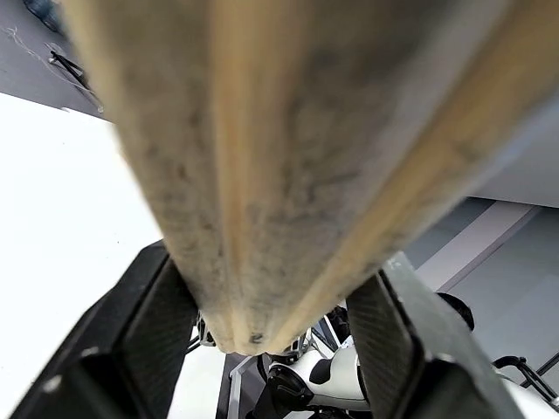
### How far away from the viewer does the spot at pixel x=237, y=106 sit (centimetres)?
4.1 centimetres.

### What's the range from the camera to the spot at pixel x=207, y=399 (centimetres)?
40.4 centimetres.

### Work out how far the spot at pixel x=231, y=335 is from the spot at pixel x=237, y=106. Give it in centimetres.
9.1 centimetres.

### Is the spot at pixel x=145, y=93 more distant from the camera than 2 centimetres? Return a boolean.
True

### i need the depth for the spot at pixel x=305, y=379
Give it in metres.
0.347 metres.

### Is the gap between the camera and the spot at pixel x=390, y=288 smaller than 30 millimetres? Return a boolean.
False

